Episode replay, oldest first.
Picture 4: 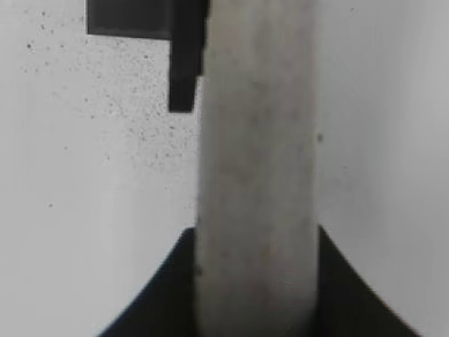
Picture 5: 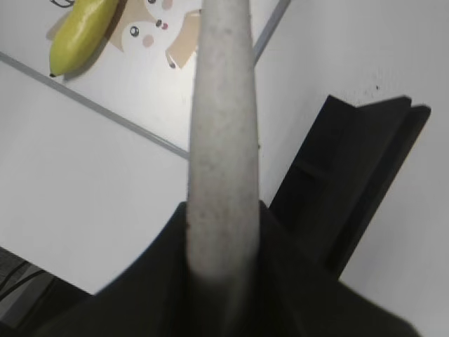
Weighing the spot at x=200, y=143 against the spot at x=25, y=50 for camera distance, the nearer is the spot at x=200, y=143.
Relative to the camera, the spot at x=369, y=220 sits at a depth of 10 inches.
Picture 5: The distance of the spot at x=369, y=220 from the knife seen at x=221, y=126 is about 8 inches.
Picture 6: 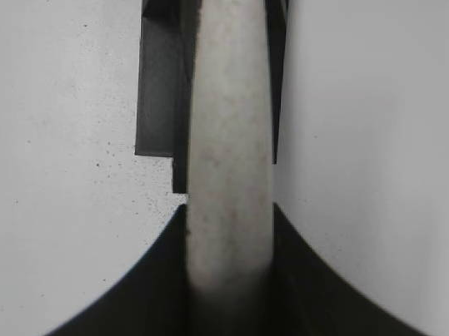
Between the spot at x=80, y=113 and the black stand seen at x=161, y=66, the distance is 2 inches.
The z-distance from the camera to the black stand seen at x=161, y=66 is 9 inches.
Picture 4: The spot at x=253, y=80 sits 3 inches from the camera.
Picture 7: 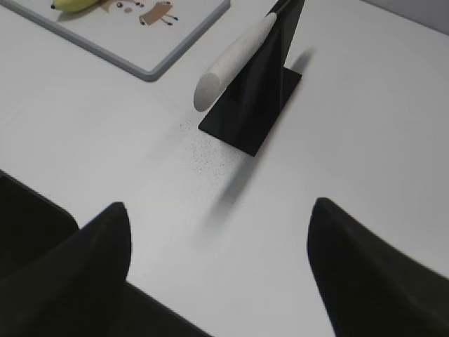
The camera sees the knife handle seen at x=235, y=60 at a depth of 11 inches.
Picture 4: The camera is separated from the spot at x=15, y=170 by 9 inches.
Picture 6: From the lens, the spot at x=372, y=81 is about 9 inches away.
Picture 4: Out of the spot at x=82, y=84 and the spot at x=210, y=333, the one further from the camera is the spot at x=82, y=84.
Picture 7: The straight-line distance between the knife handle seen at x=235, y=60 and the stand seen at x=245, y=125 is 6 inches.
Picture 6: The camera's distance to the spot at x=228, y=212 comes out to 3 inches.
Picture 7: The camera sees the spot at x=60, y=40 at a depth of 19 inches.
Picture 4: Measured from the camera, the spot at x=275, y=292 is 3 inches away.
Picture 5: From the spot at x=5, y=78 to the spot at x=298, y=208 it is 14 inches.
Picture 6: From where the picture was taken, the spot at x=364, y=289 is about 10 inches away.
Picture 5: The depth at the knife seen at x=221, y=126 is 3 inches.
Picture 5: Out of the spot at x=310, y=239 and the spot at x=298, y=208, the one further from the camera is the spot at x=298, y=208.
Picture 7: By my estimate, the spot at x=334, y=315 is 4 inches from the camera.
